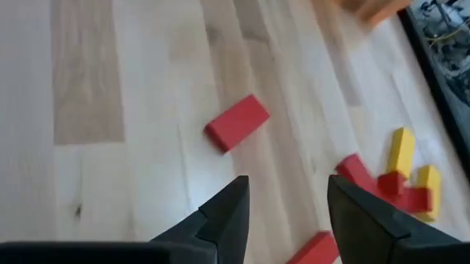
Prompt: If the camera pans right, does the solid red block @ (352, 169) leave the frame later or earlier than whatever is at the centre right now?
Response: later

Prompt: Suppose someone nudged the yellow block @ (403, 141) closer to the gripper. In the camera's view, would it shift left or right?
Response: left

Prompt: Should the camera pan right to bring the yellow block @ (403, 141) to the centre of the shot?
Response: yes

